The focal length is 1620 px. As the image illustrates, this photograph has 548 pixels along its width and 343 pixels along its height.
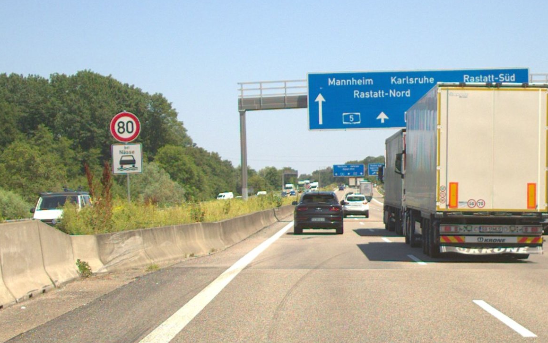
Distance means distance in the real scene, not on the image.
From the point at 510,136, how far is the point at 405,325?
54.3 ft

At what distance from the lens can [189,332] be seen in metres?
18.2

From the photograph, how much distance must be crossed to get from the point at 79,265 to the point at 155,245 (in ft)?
22.2

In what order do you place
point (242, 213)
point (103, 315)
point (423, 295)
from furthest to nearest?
point (242, 213)
point (423, 295)
point (103, 315)

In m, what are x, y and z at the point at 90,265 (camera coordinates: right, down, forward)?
(-3.39, 1.72, 30.10)

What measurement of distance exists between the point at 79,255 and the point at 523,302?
9.52m

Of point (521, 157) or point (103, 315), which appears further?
point (521, 157)

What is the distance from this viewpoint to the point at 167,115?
40.3 meters

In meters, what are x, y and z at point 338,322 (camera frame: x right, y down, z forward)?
(0.78, 1.82, 19.56)

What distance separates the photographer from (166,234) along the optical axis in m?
36.9

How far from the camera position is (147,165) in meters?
40.2

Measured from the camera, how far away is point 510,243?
35251 millimetres

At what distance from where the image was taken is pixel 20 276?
77.4 ft

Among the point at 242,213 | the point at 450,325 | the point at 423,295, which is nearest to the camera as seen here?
the point at 450,325

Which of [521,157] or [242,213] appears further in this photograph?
[242,213]

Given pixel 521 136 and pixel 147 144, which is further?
pixel 147 144

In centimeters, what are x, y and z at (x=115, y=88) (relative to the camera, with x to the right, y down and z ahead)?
(-393, -202, 4032)

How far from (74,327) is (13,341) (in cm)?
156

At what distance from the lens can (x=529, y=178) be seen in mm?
35043

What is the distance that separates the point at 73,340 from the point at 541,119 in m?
19.7

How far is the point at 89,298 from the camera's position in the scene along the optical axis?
24180mm

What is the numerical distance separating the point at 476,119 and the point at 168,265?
7.55 metres

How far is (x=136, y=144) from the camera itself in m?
40.2
